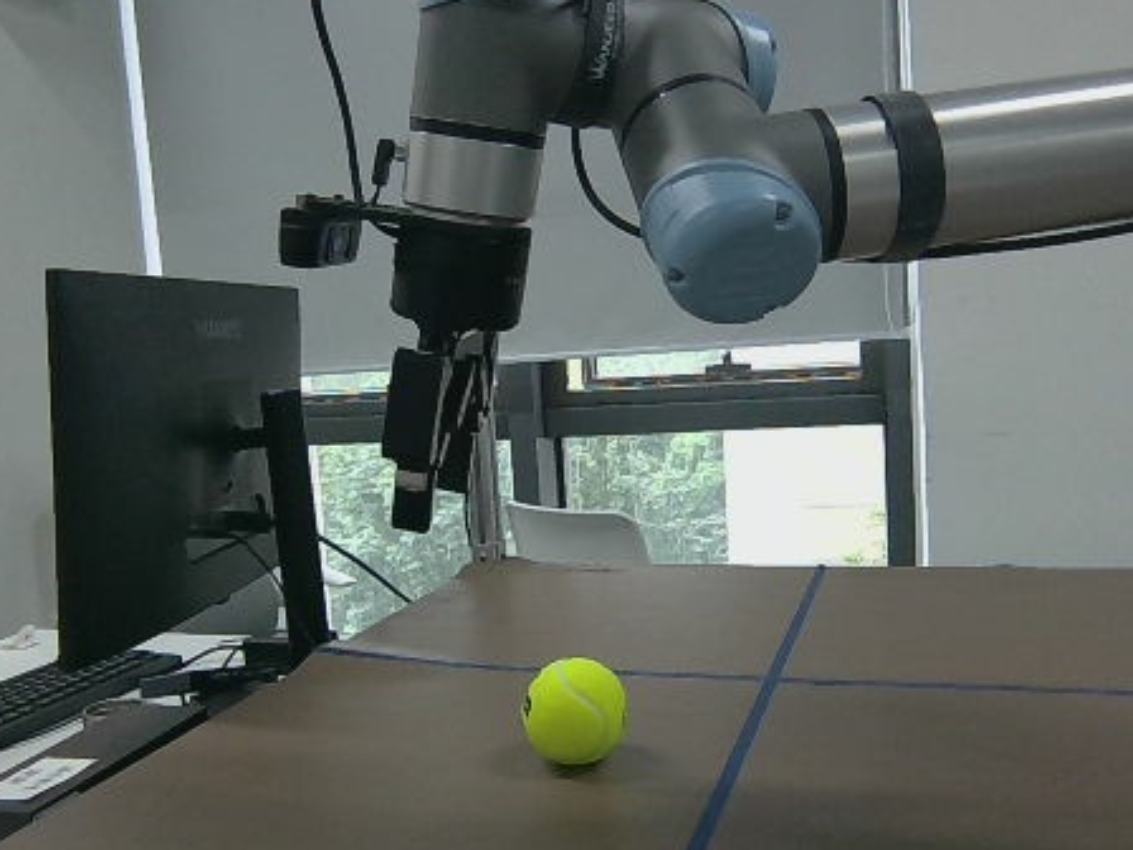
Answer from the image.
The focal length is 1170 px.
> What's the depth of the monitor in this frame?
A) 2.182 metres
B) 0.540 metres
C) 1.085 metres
C
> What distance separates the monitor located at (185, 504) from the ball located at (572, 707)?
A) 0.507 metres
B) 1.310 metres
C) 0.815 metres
A
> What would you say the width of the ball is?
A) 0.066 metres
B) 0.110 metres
A
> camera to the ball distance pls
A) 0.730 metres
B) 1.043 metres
A
